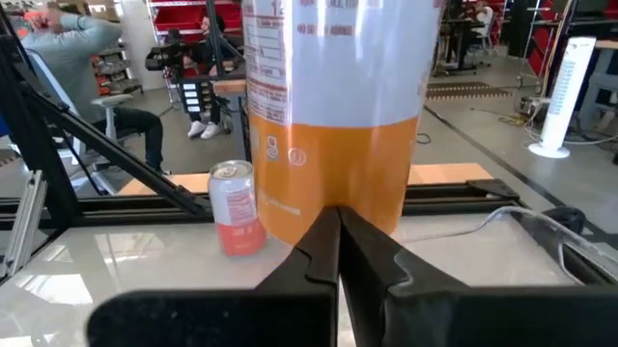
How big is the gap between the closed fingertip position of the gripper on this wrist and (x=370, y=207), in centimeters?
1.6

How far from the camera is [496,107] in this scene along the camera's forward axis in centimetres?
383.2

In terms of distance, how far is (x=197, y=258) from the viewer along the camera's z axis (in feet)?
1.437

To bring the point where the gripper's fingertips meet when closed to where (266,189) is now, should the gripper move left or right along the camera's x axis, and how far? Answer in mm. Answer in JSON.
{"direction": "left", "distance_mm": 27}

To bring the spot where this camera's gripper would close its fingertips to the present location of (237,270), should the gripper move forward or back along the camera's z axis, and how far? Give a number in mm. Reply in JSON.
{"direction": "forward", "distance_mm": 305}

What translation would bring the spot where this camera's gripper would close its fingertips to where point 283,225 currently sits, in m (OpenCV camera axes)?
(-0.020, 0.002, 0.015)

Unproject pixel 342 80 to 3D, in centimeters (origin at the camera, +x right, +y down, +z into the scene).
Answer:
(1.0, -2.8, 9.6)

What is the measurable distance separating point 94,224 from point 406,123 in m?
0.574

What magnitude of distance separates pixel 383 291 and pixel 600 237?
2.260 m

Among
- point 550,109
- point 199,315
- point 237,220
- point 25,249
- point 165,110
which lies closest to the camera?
point 199,315

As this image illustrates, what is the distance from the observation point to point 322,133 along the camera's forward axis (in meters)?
0.104

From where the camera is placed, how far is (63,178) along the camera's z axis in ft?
1.638

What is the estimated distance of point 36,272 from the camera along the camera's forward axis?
0.426 metres

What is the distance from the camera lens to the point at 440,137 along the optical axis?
3072 mm

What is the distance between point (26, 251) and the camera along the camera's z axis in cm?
44.5

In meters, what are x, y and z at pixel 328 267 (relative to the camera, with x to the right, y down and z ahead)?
(0.004, 0.020, 0.067)

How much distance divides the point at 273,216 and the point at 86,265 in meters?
0.443

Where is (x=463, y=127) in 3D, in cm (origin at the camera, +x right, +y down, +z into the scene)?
(163.7, -47.2, 329.5)

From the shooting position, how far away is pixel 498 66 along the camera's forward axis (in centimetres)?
493.1

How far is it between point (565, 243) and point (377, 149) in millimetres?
437

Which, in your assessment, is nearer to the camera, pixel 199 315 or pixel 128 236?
pixel 199 315

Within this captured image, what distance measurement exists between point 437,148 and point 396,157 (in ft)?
9.671

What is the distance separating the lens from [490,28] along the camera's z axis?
478.7cm

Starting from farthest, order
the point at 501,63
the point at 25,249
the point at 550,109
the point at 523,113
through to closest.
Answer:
the point at 501,63 → the point at 523,113 → the point at 550,109 → the point at 25,249

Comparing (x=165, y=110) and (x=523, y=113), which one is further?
(x=165, y=110)

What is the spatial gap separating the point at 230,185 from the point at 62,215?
33.9 cm

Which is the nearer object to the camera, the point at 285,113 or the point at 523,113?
the point at 285,113
